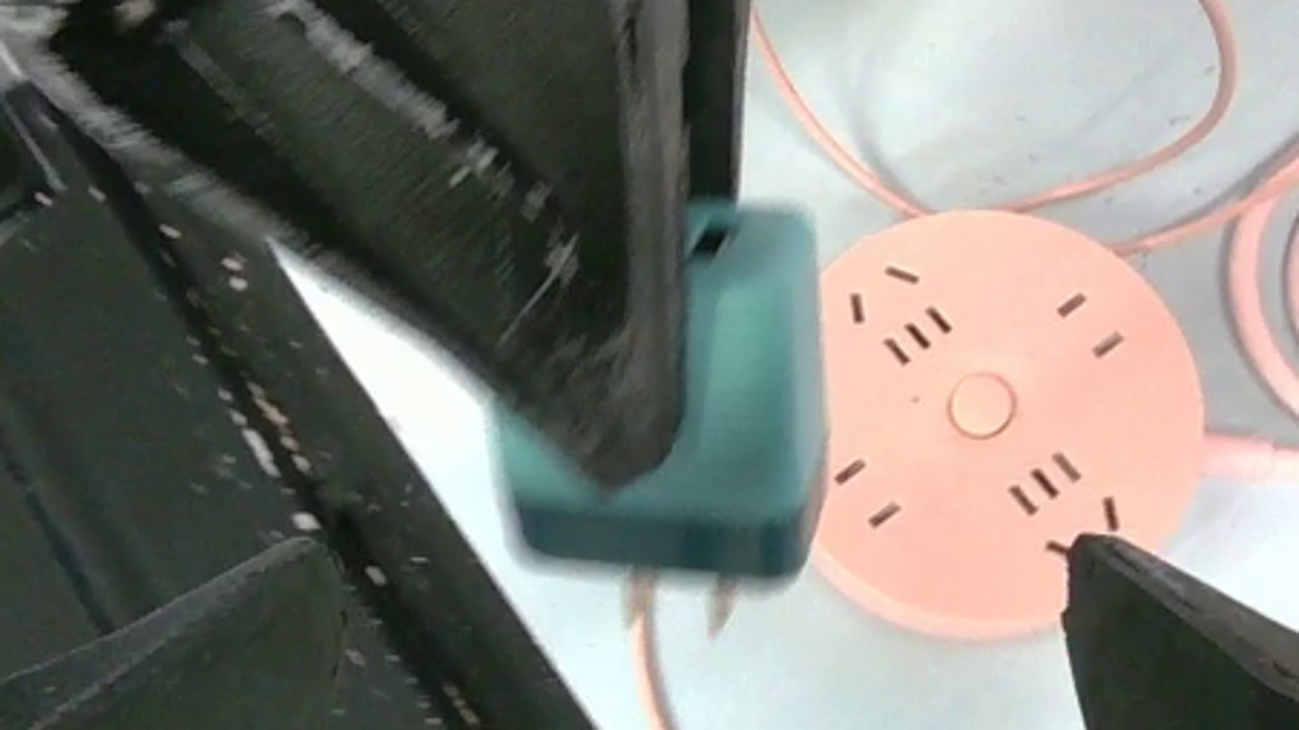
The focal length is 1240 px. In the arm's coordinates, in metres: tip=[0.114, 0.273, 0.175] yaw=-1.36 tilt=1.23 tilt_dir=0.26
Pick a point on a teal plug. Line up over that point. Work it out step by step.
Teal plug: at (717, 513)
Where the gripper would land: (713, 584)
Gap right in the image ≈ 0.002 m
Gap up in the image ≈ 0.008 m
Image right, in the arm's axes = (cos(yaw), sin(yaw)) = (cos(-1.36), sin(-1.36)) = (0.209, -0.978)
Image up, in the arm's axes = (-sin(yaw), cos(yaw)) = (0.978, 0.209)
Move = gap right · image right + gap up · image up = 0.002 · (0.209, -0.978) + 0.008 · (0.978, 0.209) = (0.008, 0.000) m
Target = tip + move = (0.114, 0.273) + (0.008, 0.000) = (0.122, 0.273) m
Distance to move = √(0.008² + 0.000²) = 0.008 m
Lined up already (within 0.02 m)? 0.008 < 0.02, so yes
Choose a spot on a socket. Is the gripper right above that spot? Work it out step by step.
Socket: at (1013, 375)
Where the gripper would land: (713, 584)
Gap right in the image ≈ 0.054 m
Gap up in the image ≈ 0.072 m
Image right, in the arm's axes = (cos(yaw), sin(yaw)) = (cos(-1.36), sin(-1.36)) = (0.209, -0.978)
Image up, in the arm's axes = (-sin(yaw), cos(yaw)) = (0.978, 0.209)
Move = gap right · image right + gap up · image up = 0.054 · (0.209, -0.978) + 0.072 · (0.978, 0.209) = (0.082, -0.038) m
Target = tip + move = (0.114, 0.273) + (0.082, -0.038) = (0.196, 0.235) m
Distance to move = √(0.082² + (-0.038)²) = 0.090 m
Lined up (within 0.02 m)? 0.090 ≥ 0.02, so no
